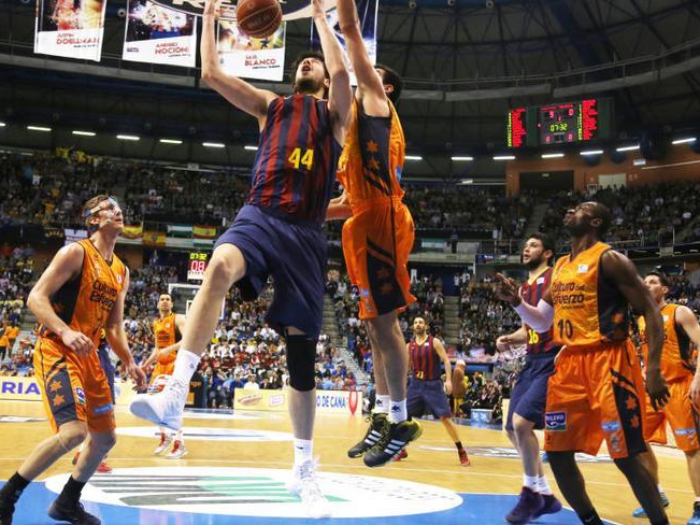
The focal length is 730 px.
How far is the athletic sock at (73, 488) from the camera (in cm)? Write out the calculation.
Edge pixels: (81, 480), (68, 504)
True size ≈ 19.9 cm
Size in the image = √((81 − 68)² + (504 − 480)²) = 27 px
Depth = focal length × true size / size in the image = 730 × 19.9 / 27 = 538.0 cm
